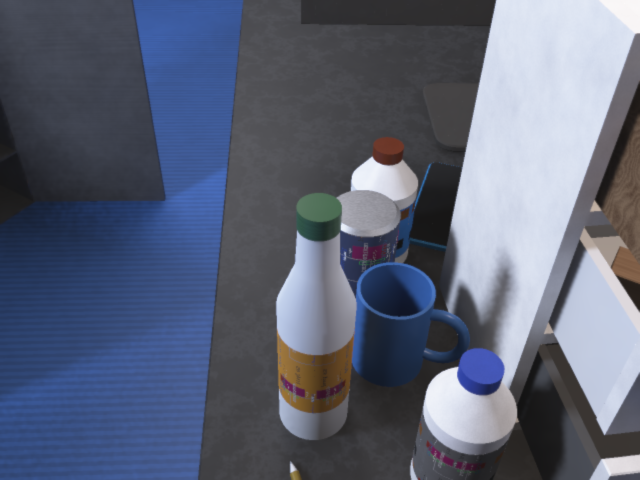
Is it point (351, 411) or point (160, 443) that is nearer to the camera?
point (351, 411)

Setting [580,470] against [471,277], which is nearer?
[580,470]

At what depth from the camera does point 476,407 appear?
0.458 m

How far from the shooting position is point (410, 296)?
620 mm

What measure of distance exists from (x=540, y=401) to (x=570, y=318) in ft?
0.307

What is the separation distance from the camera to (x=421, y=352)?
1.980 feet

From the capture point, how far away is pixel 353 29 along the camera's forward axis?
1.171 m

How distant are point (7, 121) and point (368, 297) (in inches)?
51.72

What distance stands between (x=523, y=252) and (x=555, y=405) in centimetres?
11.9

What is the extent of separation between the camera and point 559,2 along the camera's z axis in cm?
41.3

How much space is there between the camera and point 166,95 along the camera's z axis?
2202 mm

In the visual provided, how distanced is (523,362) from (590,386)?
7.2 centimetres

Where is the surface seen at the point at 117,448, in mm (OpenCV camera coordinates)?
(-376, 387, 1251)

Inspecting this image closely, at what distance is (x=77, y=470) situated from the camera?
47.91 inches

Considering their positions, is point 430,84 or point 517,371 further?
point 430,84

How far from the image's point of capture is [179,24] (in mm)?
2599

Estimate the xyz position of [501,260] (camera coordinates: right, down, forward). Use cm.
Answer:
(14.4, 1.6, 53.6)
